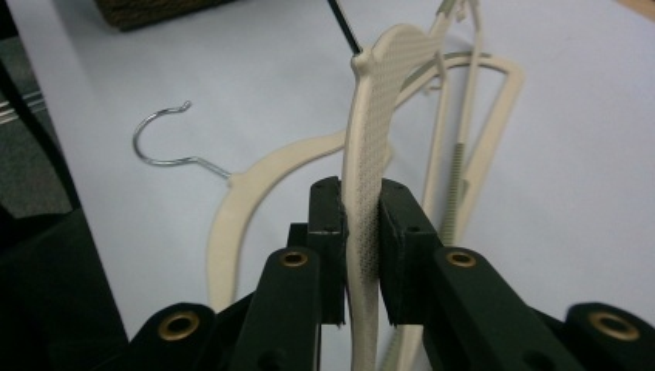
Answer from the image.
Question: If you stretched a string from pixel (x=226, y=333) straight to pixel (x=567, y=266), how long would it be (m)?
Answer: 0.196 metres.

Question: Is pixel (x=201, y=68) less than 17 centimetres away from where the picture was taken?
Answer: No.

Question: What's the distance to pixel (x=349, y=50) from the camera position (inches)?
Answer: 10.8 inches.

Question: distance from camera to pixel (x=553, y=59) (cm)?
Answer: 28.2 centimetres.

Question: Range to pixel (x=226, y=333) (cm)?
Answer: 6.1 centimetres.

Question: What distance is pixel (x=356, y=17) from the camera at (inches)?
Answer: 11.7 inches.

